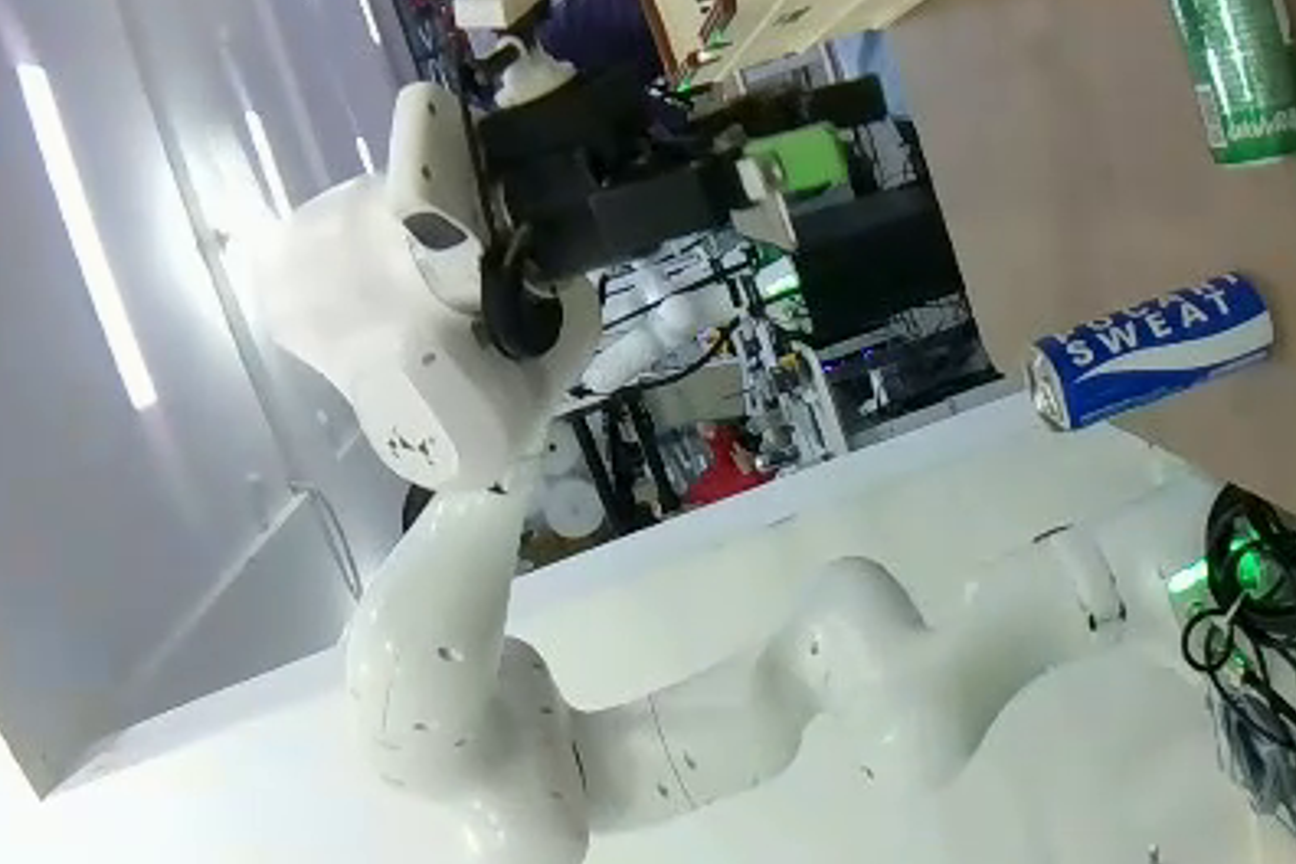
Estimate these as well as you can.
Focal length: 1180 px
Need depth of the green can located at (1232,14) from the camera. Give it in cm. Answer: 45.4 centimeters
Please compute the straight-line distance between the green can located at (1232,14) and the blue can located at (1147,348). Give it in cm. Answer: 19.2 centimeters
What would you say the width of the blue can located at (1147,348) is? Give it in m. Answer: 0.051 meters
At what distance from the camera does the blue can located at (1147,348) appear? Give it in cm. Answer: 59.9 centimeters
